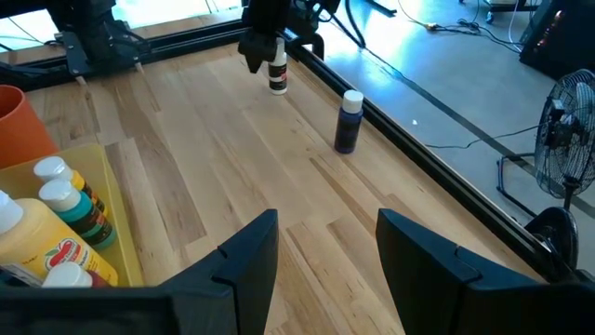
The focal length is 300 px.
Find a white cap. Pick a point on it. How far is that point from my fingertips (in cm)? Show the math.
Where the fingertips would meet: pixel (333, 218), depth ~ 10.9 cm
White cap: pixel (59, 194), depth ~ 28.6 cm
Ahead = object depth - fingertip depth = 28.6 - 10.9 = 17.7 cm
Right of the fingertips ~ -24.6 cm
Down from the fingertips ~ 0.7 cm
Total distance = sqrt(ahead**2 + right**2 + down**2) = sqrt(17.7**2 + (-24.6)**2 + 0.7**2) = 30.3 cm
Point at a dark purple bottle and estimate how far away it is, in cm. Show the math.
Position in the image: (350, 112)
Edges: (337, 120), (359, 123)
Span in pixels = sqrt((359 - 337)**2 + (123 - 120)**2) = 22 px
Actual span ~ 3.2 cm
Depth = focal length * actual span / span in pixels = 300 * 3.2 / 22 = 43.6 cm
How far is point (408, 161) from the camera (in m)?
0.47
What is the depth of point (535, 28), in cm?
229.8
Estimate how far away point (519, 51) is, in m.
2.54
